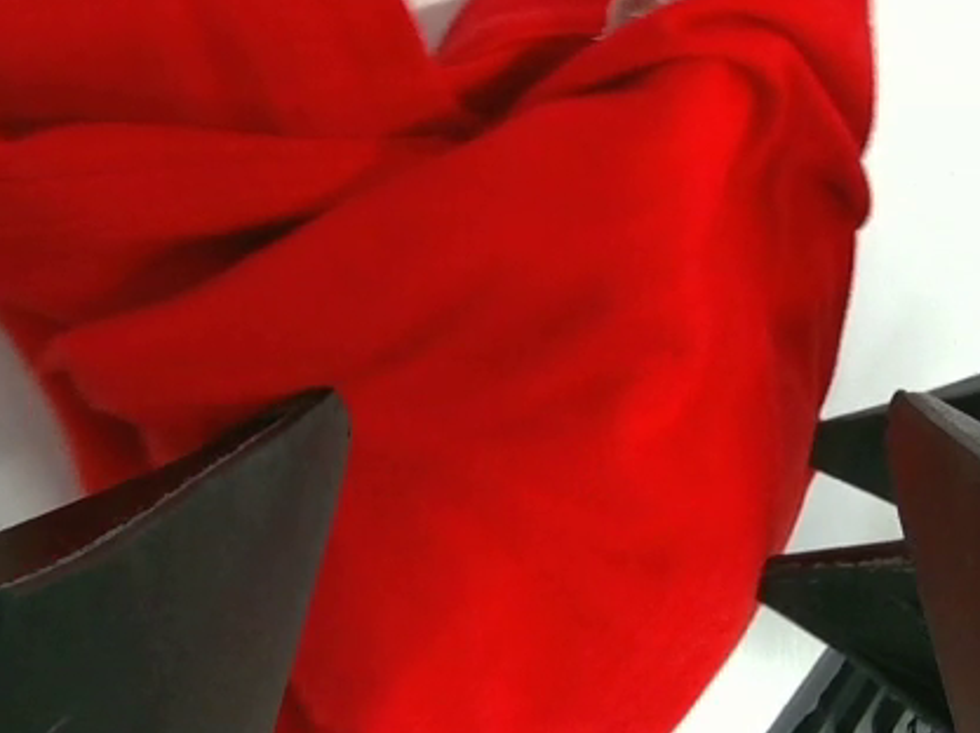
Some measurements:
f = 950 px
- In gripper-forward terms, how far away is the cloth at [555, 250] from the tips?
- 1.0 in
